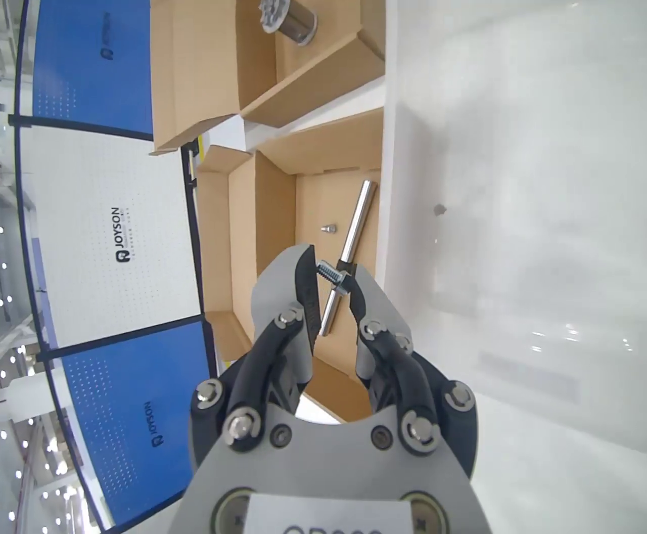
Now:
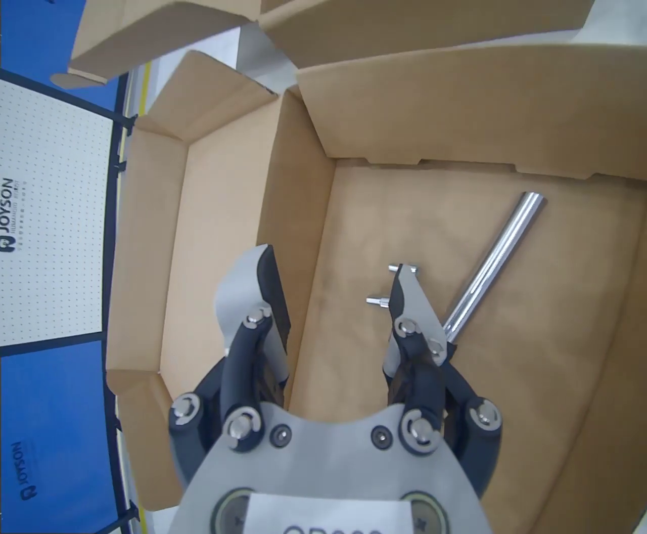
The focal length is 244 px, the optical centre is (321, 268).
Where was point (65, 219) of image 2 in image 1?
[162, 231]
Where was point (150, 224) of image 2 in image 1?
[214, 225]
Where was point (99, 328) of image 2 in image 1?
[197, 311]
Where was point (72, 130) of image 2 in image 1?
[154, 161]
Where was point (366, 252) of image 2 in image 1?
[313, 222]
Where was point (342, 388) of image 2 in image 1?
hidden
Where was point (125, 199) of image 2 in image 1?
[200, 213]
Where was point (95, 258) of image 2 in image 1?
[187, 258]
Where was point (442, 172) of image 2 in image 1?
[339, 173]
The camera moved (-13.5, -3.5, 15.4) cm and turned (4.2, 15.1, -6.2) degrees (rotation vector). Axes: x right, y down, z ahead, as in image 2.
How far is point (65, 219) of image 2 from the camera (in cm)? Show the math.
In image 1: (162, 231)
Lens distortion: too large to triangulate
Depth by eye ≈ 129.3 cm
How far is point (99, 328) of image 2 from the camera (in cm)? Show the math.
In image 1: (197, 311)
Lens distortion: too large to triangulate
Depth by eye ≈ 140.1 cm
